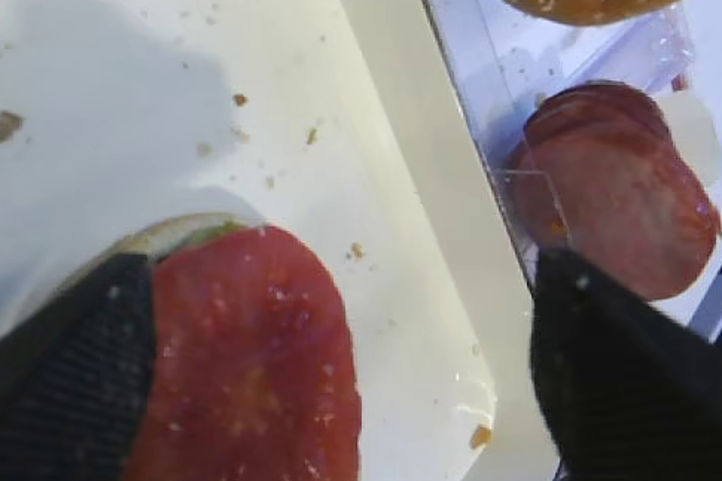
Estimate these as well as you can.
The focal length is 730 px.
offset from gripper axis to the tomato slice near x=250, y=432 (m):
left 0.02, then down 0.05
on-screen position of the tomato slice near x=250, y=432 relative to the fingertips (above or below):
below
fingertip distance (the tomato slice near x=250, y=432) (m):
0.06
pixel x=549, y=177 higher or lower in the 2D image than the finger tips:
higher
